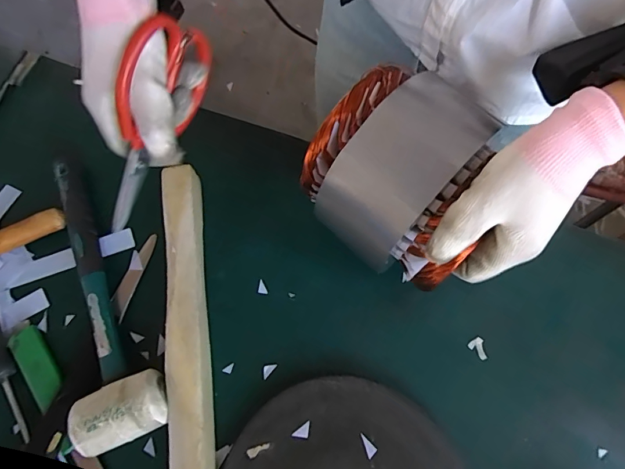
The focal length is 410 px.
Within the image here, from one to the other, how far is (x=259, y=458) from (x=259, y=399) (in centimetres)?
4.6

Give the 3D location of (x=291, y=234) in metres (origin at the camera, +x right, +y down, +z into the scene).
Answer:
(-0.021, 0.000, 0.415)

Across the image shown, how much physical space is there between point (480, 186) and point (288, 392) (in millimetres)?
231

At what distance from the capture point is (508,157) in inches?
9.95

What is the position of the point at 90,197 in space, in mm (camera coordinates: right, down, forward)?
(-233, -39, 433)

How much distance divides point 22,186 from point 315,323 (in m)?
0.342

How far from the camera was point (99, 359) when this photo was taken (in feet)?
1.157

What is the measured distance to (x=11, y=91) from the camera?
1.560 ft

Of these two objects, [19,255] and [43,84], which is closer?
[19,255]

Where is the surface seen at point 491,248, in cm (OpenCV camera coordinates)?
(11.8, 0.9, 27.1)

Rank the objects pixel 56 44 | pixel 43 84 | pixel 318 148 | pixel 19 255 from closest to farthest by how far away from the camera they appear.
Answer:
pixel 318 148 → pixel 19 255 → pixel 43 84 → pixel 56 44

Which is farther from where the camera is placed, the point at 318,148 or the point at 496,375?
the point at 496,375

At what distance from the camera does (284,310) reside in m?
0.392

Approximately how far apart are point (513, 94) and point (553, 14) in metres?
0.066

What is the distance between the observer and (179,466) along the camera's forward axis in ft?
1.030

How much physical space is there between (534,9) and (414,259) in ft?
0.611

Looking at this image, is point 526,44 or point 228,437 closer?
point 526,44

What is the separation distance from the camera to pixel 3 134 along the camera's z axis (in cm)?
45.2

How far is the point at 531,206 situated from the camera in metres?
0.252

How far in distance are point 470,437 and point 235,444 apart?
0.636 ft

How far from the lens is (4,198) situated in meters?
0.426

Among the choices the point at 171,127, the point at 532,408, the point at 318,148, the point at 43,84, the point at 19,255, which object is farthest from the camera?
the point at 43,84

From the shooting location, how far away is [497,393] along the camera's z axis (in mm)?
353
